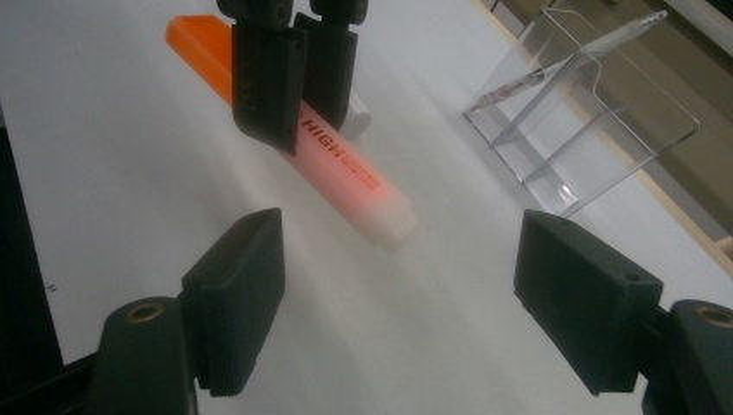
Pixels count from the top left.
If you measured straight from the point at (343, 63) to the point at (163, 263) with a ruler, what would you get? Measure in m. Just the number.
0.115
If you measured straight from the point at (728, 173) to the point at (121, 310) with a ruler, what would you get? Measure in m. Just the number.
1.813
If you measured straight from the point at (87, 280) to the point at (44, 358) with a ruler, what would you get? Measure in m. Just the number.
0.030
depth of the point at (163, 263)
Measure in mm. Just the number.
164
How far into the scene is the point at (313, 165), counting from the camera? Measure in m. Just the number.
0.136
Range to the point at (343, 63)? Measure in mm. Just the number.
140
